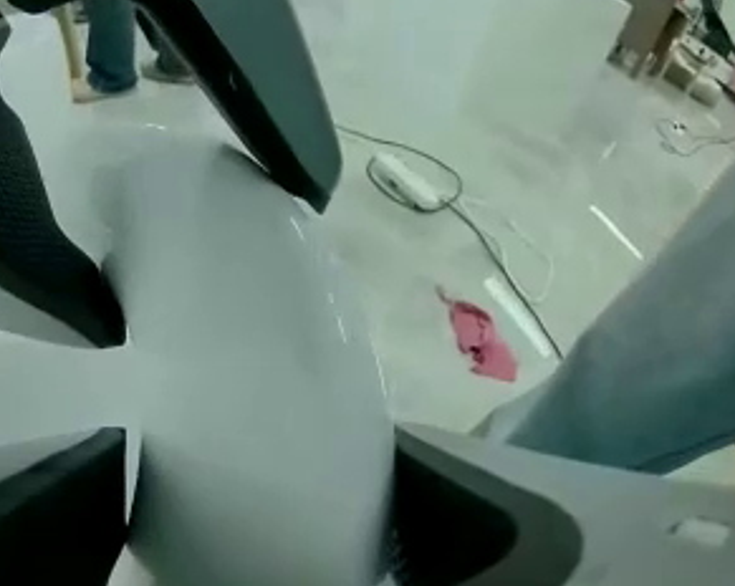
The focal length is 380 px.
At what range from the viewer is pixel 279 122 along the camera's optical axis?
0.080 metres

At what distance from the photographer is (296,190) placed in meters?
0.099

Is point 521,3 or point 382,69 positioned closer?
point 521,3

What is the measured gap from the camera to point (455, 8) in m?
1.188

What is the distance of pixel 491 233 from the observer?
106.5 cm

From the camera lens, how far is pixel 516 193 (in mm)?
1211

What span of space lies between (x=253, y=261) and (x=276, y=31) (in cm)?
5.8

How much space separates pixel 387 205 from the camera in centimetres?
102.0

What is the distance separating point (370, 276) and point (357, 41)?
1.114m

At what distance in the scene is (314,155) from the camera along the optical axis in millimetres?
92

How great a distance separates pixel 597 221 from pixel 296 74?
1.431 metres

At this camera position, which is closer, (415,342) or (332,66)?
(415,342)

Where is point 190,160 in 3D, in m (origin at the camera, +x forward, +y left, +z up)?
(0.103, 0.053, 0.041)

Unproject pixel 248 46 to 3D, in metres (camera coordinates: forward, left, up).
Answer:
(0.064, 0.022, 0.050)

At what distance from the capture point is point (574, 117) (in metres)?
1.509

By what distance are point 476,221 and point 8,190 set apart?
109.9 centimetres

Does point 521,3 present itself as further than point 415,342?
Yes

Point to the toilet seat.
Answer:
(228,397)
